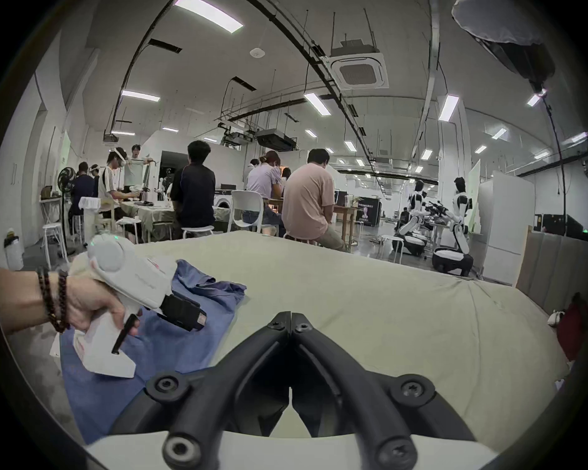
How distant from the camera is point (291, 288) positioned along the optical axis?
0.498 meters

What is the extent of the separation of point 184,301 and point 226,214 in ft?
6.611

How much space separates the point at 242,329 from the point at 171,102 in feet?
24.797

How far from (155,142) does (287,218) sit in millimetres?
6325

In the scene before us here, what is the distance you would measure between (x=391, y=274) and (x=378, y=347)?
48.9 cm

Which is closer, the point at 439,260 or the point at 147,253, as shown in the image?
the point at 147,253

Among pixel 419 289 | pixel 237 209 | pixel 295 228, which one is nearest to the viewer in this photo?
pixel 419 289

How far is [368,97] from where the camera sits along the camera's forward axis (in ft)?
14.888

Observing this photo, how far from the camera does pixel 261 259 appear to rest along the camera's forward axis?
0.715 m

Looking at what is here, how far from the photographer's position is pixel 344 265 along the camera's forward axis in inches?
30.04

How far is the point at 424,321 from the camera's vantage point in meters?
0.338

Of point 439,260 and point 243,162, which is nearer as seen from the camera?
point 439,260

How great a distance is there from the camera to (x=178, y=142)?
5.091 m

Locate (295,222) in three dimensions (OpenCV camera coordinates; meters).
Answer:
(0.009, -0.107, 1.506)

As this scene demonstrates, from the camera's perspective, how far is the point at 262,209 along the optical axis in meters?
1.654

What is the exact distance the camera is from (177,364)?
182mm

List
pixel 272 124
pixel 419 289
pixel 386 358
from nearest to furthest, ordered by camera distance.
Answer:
pixel 386 358 → pixel 419 289 → pixel 272 124

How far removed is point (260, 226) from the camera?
1665 mm

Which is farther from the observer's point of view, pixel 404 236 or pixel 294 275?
pixel 404 236

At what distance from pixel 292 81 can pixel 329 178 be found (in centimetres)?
537.4

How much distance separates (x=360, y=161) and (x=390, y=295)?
26.024ft

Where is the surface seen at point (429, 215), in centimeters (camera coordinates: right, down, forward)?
(254.9, -36.5, 271.3)

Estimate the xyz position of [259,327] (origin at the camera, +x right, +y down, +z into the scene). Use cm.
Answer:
(-6.7, 18.1, 31.5)
